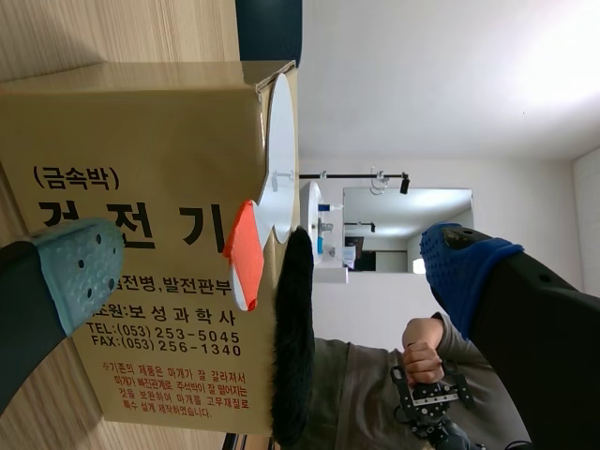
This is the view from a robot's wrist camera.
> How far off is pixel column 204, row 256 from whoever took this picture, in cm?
Pixel column 204, row 256 is at a depth of 14.2 cm.
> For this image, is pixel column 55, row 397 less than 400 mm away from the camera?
Yes.
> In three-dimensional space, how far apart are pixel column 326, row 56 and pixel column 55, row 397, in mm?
The real-world distance between pixel column 326, row 56 and pixel column 55, row 397 is approximately 1594 mm.
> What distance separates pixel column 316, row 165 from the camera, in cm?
Seen from the camera, pixel column 316, row 165 lies at a depth of 262.7 cm.
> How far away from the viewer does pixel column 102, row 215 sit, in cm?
In this image, the depth of pixel column 102, row 215 is roughly 13.6 cm.
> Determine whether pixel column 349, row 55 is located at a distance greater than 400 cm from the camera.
No.
